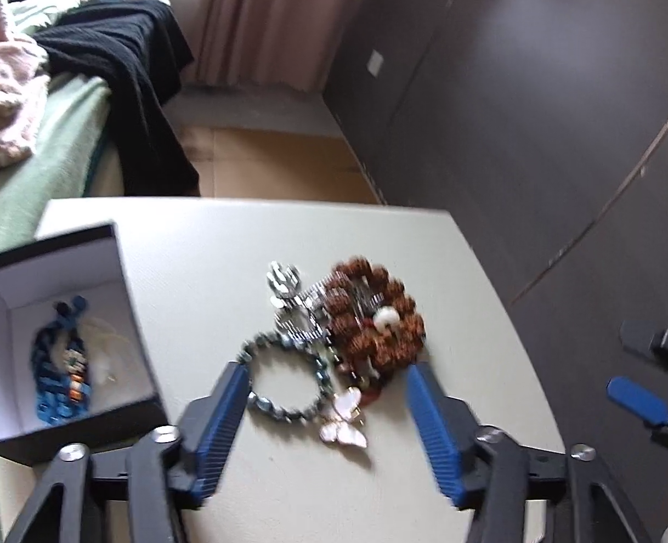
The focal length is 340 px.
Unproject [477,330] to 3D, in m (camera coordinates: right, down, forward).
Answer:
(0.129, 0.052, 0.281)

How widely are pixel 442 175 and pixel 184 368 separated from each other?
81.8 centimetres

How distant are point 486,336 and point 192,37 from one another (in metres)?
1.448

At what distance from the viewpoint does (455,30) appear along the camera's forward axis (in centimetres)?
72.0

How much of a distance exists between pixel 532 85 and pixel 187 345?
77.1cm

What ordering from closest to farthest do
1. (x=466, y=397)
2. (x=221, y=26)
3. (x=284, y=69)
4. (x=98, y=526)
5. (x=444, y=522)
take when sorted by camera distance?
(x=98, y=526)
(x=444, y=522)
(x=466, y=397)
(x=221, y=26)
(x=284, y=69)

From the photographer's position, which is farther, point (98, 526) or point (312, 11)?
point (312, 11)

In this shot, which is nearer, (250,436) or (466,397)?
(250,436)

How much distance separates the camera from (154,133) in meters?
0.596

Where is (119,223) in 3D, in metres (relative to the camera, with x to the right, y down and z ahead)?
(-0.171, -0.040, 0.229)

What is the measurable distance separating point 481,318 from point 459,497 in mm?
254

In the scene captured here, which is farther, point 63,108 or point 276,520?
point 63,108

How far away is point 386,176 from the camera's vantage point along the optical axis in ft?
3.535

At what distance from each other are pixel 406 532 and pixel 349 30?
1.658 meters

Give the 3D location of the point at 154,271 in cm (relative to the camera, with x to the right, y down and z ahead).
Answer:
(-12.8, -0.1, 21.7)

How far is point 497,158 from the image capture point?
67.0 cm

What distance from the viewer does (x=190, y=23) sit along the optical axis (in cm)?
100.0

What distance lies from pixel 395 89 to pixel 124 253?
1051 mm

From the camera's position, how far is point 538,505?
0.184 meters

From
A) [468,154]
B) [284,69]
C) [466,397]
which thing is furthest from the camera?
[284,69]

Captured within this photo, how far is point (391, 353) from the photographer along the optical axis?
0.708 feet

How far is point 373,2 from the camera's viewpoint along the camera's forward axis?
3.450 feet

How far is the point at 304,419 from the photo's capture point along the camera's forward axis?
7.45 inches
